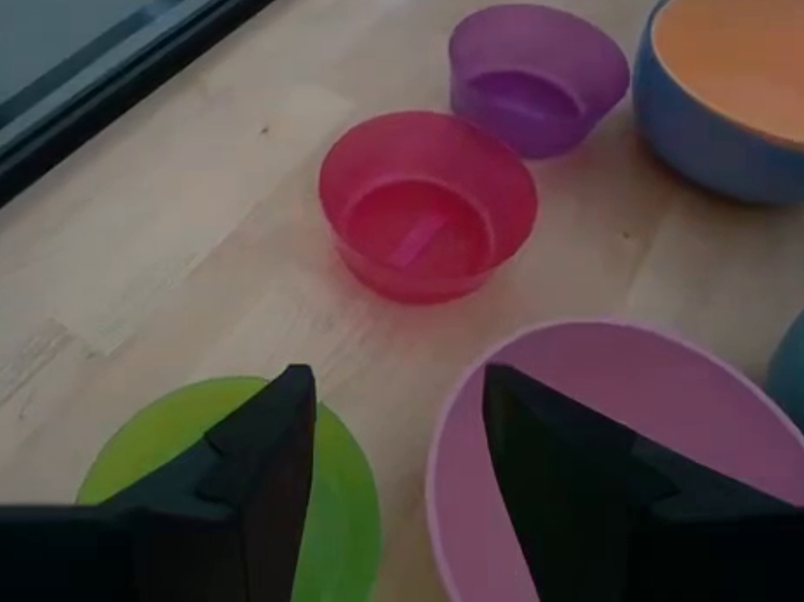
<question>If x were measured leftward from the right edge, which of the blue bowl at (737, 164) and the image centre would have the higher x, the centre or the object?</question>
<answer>The centre</answer>
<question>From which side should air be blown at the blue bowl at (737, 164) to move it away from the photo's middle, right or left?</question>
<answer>Left</answer>
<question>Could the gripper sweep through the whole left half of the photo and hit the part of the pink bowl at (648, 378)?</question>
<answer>No</answer>
